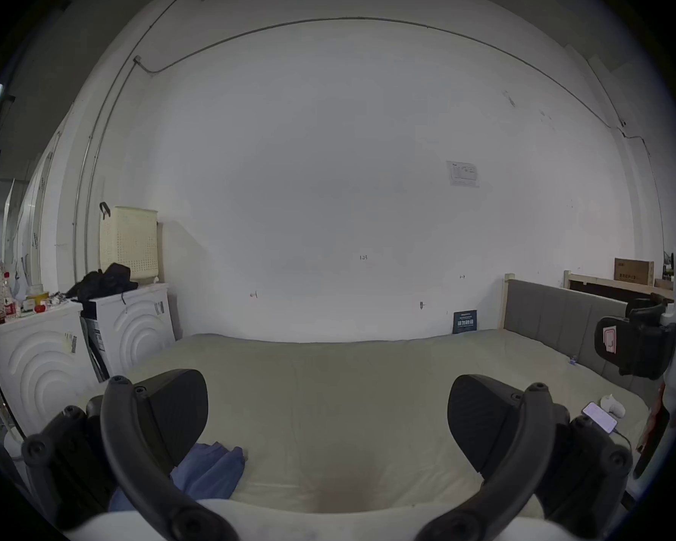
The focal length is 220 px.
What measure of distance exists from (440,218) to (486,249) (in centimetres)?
37.4

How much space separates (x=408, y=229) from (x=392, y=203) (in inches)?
6.65

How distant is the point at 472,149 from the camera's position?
1.091 metres

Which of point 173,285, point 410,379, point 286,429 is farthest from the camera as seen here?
point 173,285

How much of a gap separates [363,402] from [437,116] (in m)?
1.608

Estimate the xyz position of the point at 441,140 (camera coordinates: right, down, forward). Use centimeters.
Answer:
(65.6, -81.3, 109.3)

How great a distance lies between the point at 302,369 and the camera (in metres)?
0.820

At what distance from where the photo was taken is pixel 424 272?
115.0cm

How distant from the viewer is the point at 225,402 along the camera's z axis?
550 millimetres

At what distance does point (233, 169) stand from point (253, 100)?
21.18 inches

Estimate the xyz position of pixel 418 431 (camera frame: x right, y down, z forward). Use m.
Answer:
(0.220, 0.428, 0.442)

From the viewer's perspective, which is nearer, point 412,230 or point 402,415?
point 402,415

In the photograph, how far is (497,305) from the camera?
1.152 meters

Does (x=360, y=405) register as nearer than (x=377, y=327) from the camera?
Yes

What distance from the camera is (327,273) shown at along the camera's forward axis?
115.9cm

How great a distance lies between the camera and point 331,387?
68.7cm

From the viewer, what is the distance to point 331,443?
427 millimetres

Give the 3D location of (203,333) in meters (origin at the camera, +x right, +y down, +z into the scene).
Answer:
(-0.875, 0.410, 1.188)

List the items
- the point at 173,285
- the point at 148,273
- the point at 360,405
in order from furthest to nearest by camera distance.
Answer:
the point at 173,285 > the point at 148,273 > the point at 360,405

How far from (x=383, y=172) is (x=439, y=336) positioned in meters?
0.978

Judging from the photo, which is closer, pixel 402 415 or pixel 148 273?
pixel 402 415

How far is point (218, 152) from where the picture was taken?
1118 millimetres

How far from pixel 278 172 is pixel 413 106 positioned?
3.195 ft
